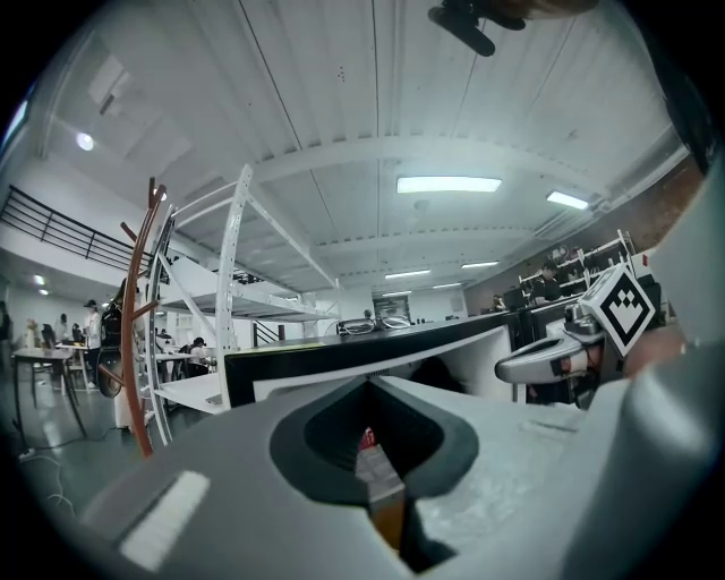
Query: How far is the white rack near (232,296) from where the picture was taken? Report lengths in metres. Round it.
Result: 0.52 m
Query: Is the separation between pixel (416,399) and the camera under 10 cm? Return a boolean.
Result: true
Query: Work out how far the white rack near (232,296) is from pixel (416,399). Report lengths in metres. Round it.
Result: 0.66 m
